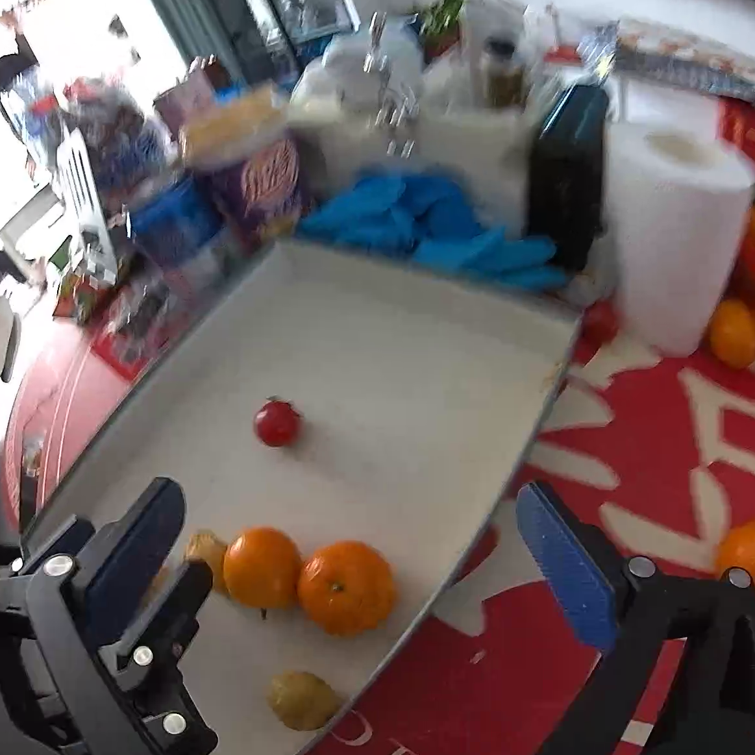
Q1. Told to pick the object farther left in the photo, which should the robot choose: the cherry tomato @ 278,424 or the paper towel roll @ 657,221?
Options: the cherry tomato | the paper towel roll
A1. the cherry tomato

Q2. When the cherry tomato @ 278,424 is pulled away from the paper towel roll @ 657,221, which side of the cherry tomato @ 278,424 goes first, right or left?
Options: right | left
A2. left

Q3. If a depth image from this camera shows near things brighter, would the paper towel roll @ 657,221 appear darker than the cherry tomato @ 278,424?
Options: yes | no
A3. no

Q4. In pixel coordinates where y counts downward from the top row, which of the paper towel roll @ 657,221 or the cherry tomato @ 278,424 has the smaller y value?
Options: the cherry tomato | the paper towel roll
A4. the paper towel roll

